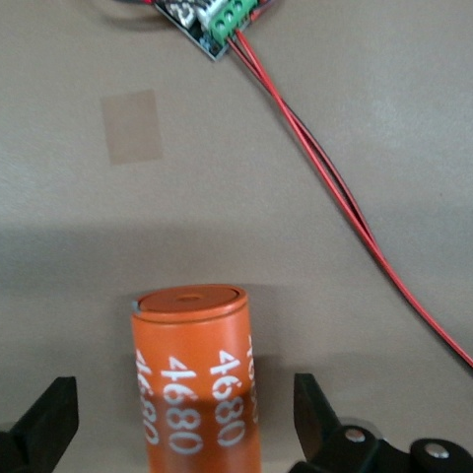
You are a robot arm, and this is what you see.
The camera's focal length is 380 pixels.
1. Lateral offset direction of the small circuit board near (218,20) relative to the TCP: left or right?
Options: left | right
right
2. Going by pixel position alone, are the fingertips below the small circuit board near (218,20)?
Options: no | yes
yes
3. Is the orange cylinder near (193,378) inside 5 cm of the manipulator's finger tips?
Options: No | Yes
Yes
